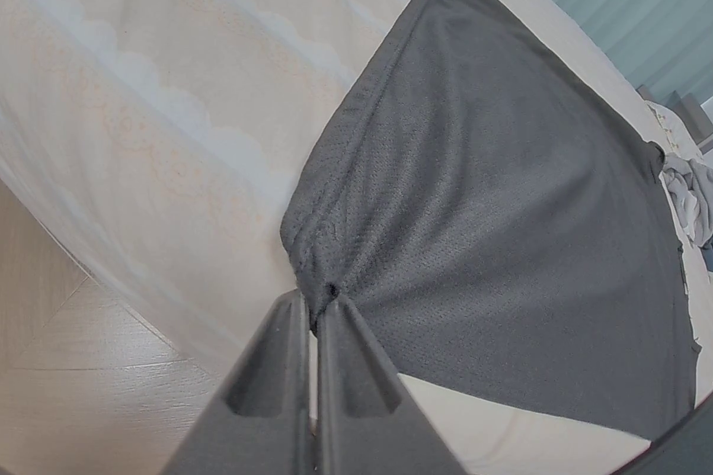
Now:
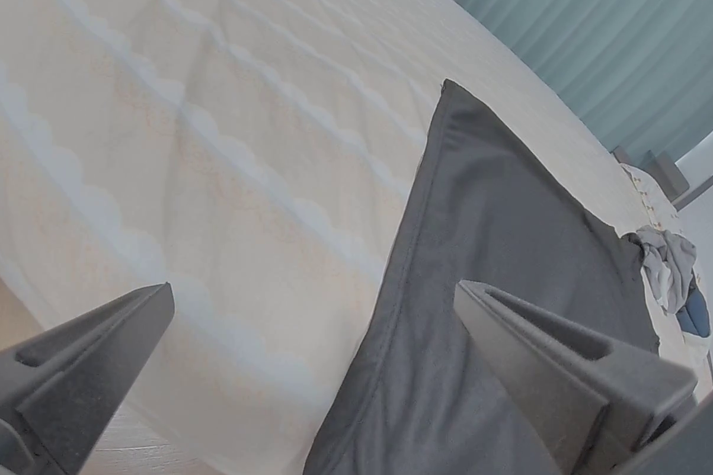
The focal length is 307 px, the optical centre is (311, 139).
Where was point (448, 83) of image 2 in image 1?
out of view
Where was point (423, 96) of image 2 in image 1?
out of view
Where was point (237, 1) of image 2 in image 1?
out of view
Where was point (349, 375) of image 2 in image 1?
[308, 165]
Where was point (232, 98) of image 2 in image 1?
out of view
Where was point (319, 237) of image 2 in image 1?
[283, 40]
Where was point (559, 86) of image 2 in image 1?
[579, 19]
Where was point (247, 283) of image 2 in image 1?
[197, 64]
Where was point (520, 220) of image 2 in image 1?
[524, 87]
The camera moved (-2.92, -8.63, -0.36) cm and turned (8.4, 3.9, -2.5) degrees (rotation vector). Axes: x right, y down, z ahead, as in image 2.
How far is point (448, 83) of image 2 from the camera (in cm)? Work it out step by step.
Same point in image 1: out of view, so can't triangulate
Estimated depth ≈ 37.5 cm
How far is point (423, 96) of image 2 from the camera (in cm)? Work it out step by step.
Same point in image 1: out of view, so can't triangulate
Estimated depth ≈ 34.1 cm
